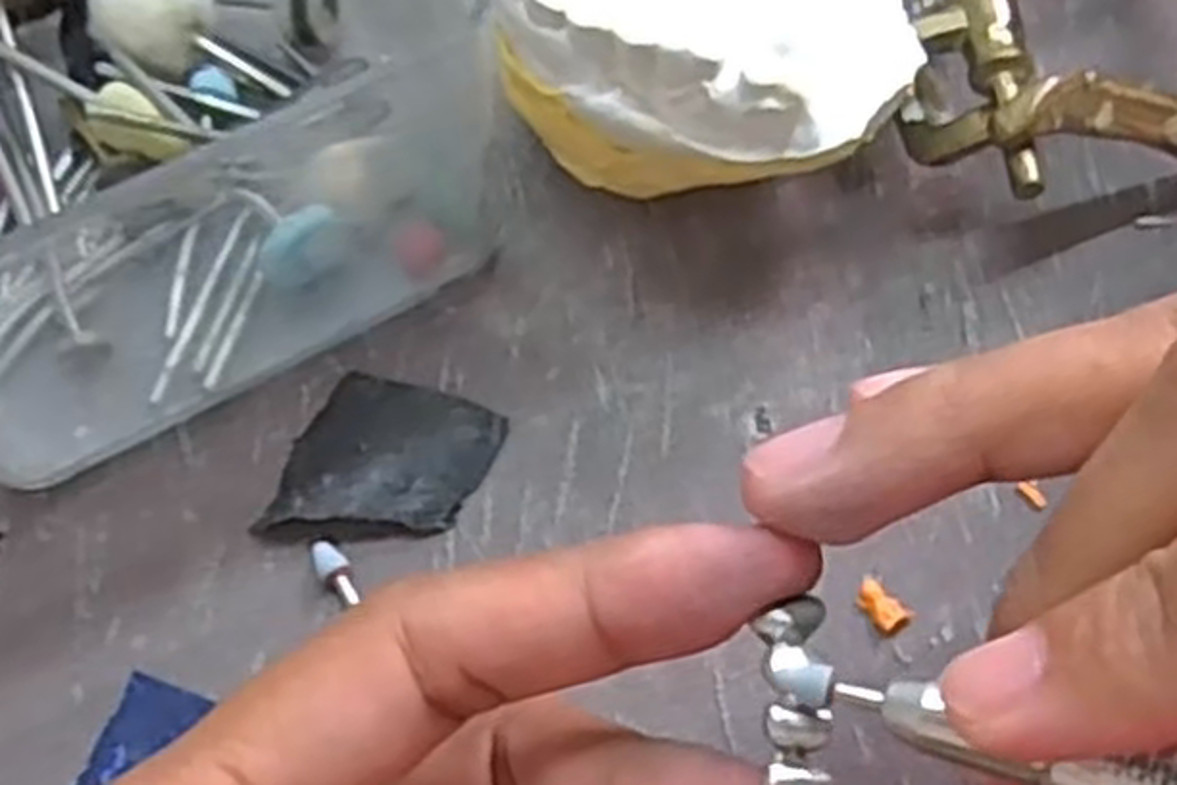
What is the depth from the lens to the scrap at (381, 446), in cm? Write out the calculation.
Edge pixels: (253, 531), (508, 424)
Actual size across the line of sight: about 4.2 cm
Size in the image = sqrt((508 - 253)^2 + (531 - 424)^2) = 277 px
Focal length: about 1350 px
Depth = focal length * actual size / size in the image = 1350 * 4.2 / 277 = 20.5 cm
